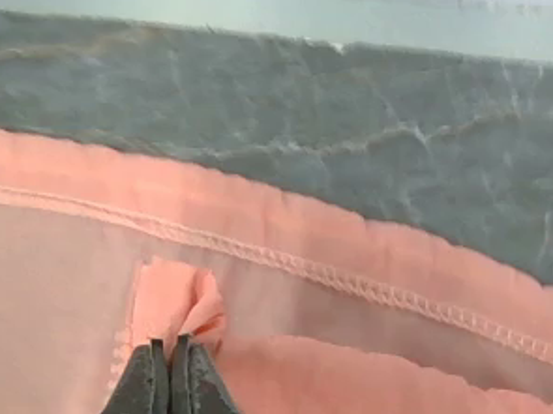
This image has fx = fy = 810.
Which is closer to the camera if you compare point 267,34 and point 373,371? point 373,371
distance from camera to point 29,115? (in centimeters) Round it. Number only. 25
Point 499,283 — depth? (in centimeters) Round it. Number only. 21
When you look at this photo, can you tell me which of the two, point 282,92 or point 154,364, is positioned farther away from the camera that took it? point 282,92
